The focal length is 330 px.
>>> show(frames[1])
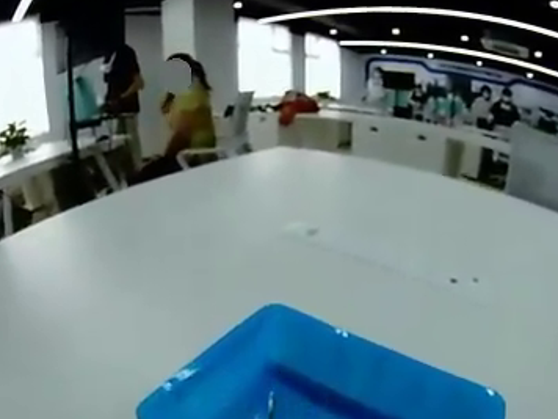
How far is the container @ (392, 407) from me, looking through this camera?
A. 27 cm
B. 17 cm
B.
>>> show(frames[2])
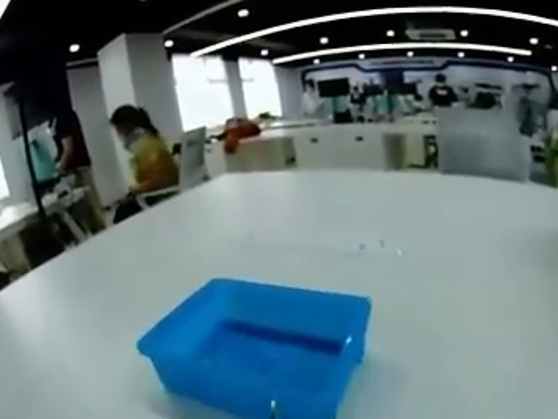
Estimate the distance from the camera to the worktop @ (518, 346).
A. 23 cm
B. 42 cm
A.
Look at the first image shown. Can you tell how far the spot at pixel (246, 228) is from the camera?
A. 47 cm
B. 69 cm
A.
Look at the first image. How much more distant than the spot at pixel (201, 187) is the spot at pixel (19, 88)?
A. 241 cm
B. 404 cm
A.
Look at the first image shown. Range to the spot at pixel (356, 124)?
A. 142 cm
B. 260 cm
B.
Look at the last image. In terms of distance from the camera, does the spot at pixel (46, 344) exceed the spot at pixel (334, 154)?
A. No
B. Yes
A.
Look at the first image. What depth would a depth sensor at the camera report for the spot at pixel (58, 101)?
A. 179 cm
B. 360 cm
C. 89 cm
B.
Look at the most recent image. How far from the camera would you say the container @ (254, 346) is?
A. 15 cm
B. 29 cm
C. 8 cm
B.
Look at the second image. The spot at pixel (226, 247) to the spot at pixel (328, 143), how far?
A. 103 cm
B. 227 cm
B.
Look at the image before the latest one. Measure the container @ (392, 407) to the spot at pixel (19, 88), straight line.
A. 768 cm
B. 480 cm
B.
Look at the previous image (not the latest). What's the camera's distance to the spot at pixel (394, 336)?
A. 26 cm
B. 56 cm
A.
